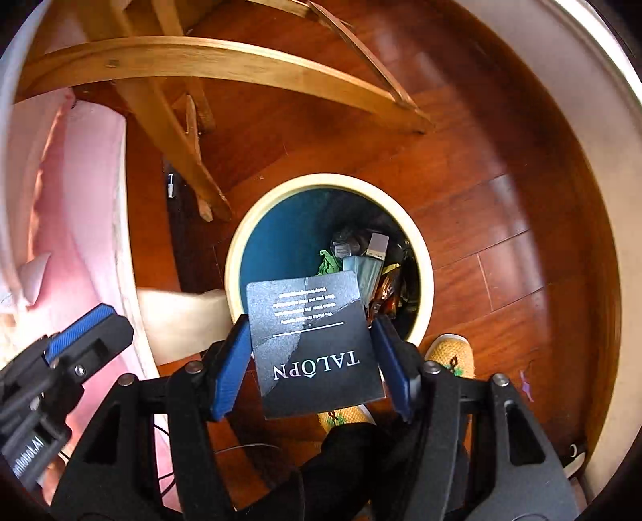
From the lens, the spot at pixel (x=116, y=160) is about 15.3 inches away.
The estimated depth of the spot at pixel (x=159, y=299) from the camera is 16.7 inches.
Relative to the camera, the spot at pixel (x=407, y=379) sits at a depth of 2.8 inches.
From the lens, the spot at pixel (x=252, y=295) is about 4.8 inches away.
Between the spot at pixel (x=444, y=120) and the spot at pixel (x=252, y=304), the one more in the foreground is the spot at pixel (x=252, y=304).
